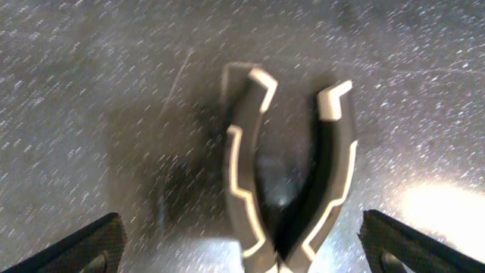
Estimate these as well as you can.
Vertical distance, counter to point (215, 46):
0.0 centimetres
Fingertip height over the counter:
2.1 centimetres
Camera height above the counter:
11.5 centimetres
